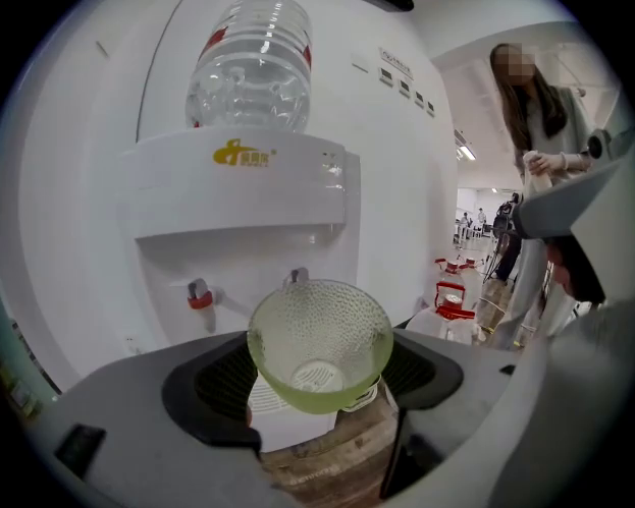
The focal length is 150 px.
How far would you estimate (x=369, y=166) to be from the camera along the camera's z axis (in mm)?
524

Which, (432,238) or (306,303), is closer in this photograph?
(306,303)

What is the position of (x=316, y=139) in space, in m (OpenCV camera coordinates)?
(-0.001, -0.137, 0.159)

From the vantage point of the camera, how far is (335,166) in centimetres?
17.5

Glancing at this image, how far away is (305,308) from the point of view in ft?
0.35

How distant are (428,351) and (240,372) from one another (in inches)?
3.89

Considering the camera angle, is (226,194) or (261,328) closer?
(261,328)

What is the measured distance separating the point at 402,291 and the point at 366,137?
775 millimetres

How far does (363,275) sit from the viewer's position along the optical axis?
626 mm

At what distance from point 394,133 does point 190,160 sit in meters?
0.78

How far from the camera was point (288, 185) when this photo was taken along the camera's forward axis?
15.7cm

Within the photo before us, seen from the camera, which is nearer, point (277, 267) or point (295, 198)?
point (295, 198)

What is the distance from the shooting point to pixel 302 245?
206 mm

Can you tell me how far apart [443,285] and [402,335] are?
553mm

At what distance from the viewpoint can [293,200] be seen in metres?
0.16

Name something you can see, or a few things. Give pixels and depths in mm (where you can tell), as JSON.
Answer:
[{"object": "white water dispenser", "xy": [246, 196]}, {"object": "cup", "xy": [321, 342], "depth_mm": 109}]

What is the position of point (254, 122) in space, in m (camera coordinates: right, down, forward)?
(-0.101, -0.210, 0.191)

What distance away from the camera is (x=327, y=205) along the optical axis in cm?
18.0
